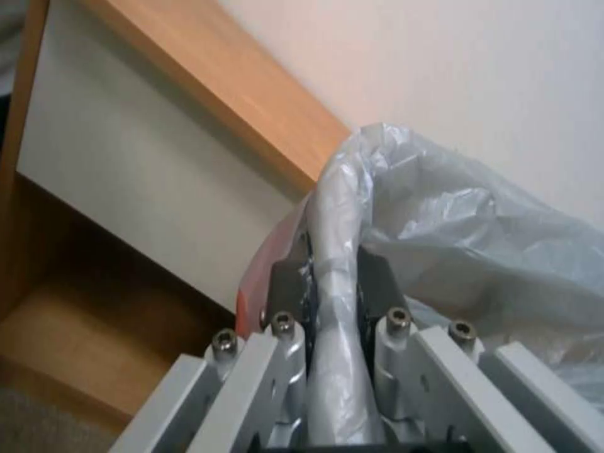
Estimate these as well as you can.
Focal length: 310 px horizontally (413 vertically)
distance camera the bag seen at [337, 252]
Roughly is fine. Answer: The depth of the bag seen at [337, 252] is 12 cm.
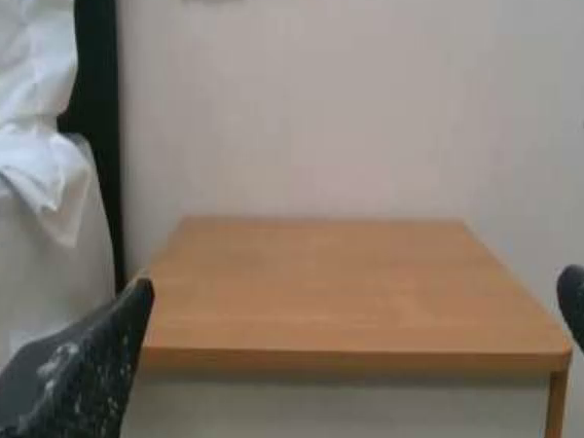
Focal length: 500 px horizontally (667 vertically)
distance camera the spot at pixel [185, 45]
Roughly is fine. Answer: The depth of the spot at pixel [185, 45] is 69 cm.
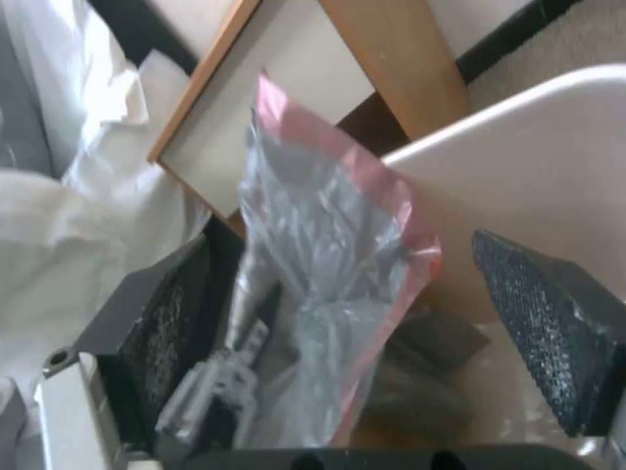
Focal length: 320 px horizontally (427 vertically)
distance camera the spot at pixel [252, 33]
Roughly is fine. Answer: The depth of the spot at pixel [252, 33] is 38 cm.
